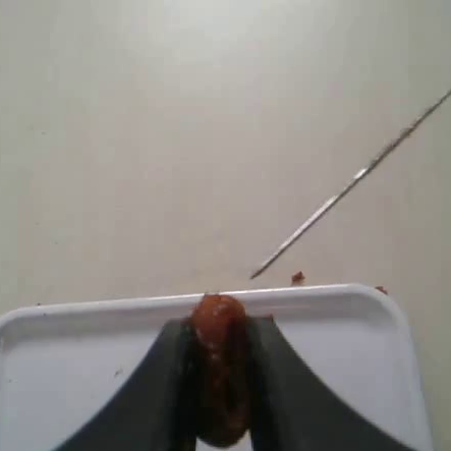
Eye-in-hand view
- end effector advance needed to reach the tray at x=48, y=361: 16 centimeters
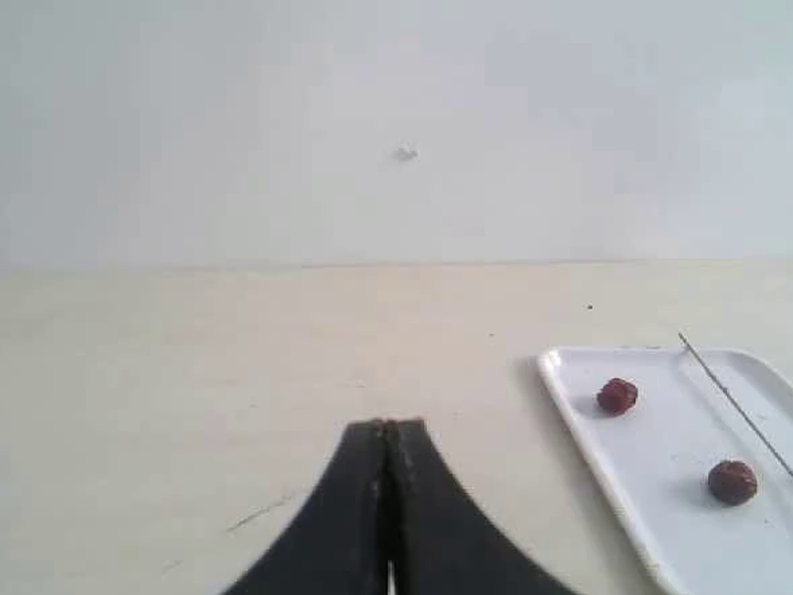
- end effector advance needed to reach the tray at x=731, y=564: 19 centimeters
